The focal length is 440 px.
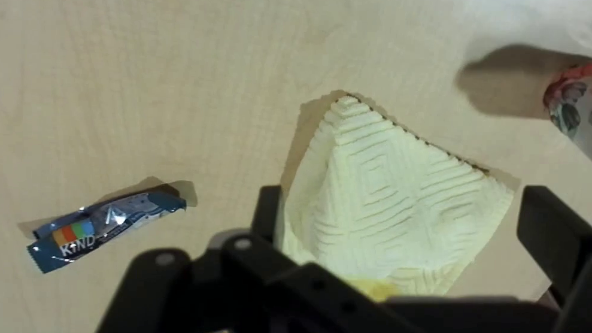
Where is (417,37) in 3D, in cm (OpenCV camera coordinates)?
(10.2, -10.9, 36.2)

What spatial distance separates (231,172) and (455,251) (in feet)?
0.785

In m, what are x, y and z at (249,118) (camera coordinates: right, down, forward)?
(-0.042, -0.044, 0.406)

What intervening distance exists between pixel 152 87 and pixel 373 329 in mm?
350

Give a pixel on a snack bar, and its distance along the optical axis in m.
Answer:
(106,225), 0.451 m

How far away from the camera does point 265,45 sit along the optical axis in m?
0.364

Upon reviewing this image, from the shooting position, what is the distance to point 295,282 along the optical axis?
3.65 inches

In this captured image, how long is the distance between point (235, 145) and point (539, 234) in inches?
12.42

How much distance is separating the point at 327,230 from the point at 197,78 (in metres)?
0.177

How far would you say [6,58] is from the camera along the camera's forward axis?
36.8 cm

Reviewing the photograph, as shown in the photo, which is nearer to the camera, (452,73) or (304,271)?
(304,271)

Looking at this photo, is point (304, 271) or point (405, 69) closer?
point (304, 271)

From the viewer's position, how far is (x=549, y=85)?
0.386 m

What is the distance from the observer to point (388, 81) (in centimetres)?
38.6

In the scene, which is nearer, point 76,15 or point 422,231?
point 76,15

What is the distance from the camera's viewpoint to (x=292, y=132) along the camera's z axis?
0.416 meters

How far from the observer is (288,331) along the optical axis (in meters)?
0.097

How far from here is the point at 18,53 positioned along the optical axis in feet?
1.198
